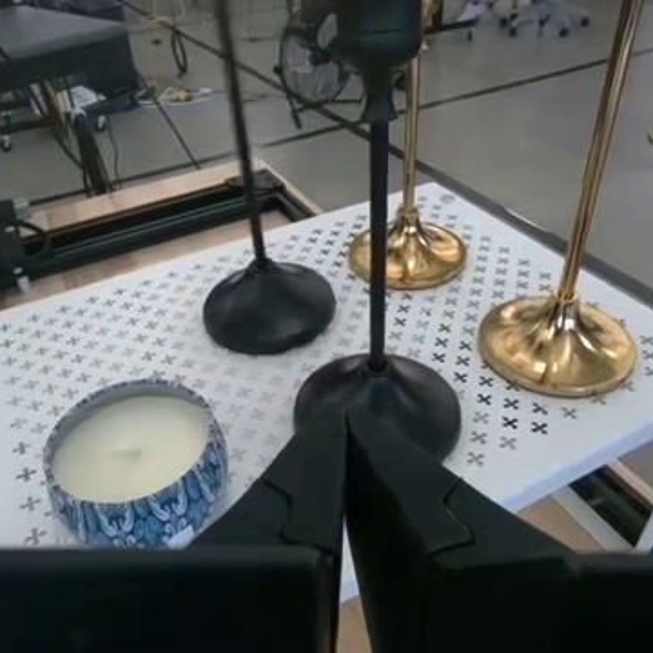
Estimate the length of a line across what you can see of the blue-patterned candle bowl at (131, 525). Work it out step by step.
True span: about 6.1 cm
Edges: (44, 463), (227, 463)
Apparent span = 227 - 44 = 183 px
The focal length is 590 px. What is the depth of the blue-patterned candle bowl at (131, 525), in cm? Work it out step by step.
Distance = focal length * true span / apparent span = 590 * 6.1 / 183 = 19.7 cm
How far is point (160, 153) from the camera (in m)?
3.035
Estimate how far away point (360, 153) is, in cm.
285.6
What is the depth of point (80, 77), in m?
1.021
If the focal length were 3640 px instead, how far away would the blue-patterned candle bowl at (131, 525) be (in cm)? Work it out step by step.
Distance = focal length * true span / apparent span = 3640 * 6.1 / 183 = 121.3 cm
